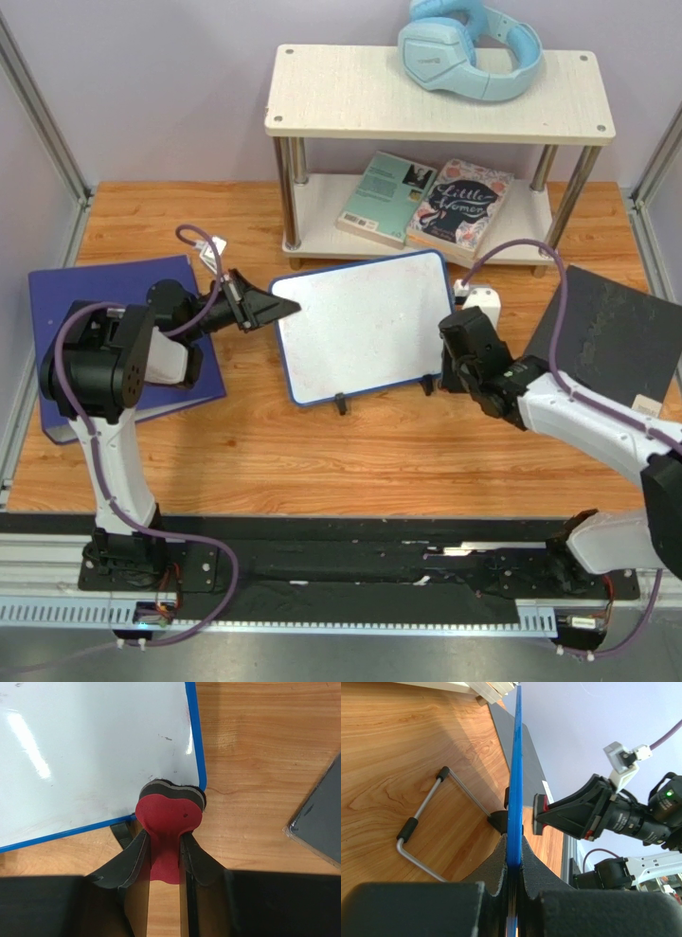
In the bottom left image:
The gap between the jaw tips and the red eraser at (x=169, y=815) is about 1.1in.
